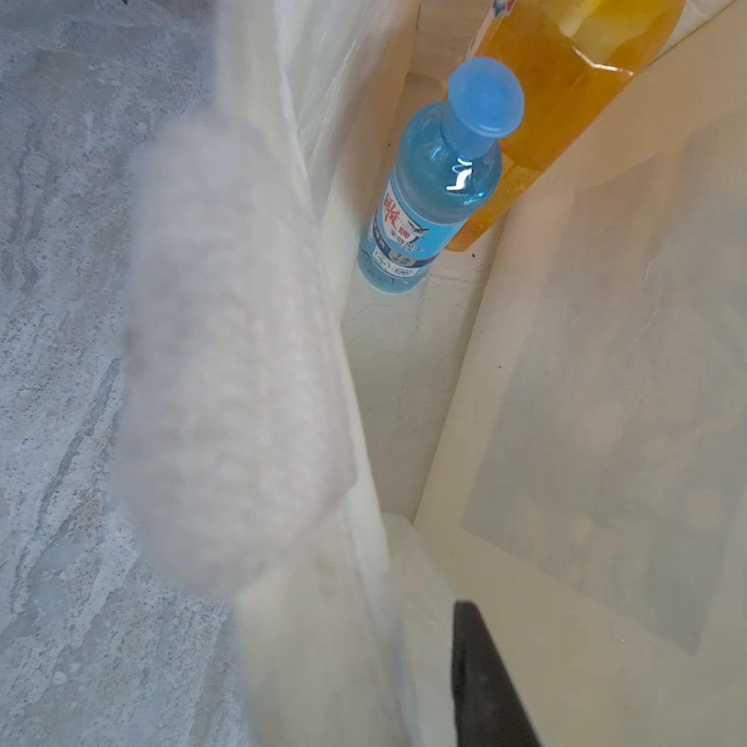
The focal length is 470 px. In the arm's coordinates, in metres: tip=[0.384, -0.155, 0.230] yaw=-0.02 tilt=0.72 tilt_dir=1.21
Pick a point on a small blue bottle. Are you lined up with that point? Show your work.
Small blue bottle: at (445, 176)
Going straight down, the gripper lands at: (327, 511)
Error right in the picture ≈ 0.033 m
Error up in the picture ≈ 0.145 m
Picture right, in the arm's axes = (cos(yaw), sin(yaw)) = (cos(-0.02), sin(-0.02)) = (1.000, -0.020)
Picture up, in the arm's axes = (-sin(yaw), cos(yaw)) = (0.020, 1.000)
Move = error right × picture right + error up × picture up = 0.033 × (1.000, -0.020) + 0.145 × (0.020, 1.000) = (0.036, 0.144) m
New position = tip + move = (0.384, -0.155) + (0.036, 0.144) = (0.420, -0.011) m
Distance to move = √(0.036² + 0.144²) = 0.148 m
Lined up (within 0.02 m)? 0.148 ≥ 0.02, so no
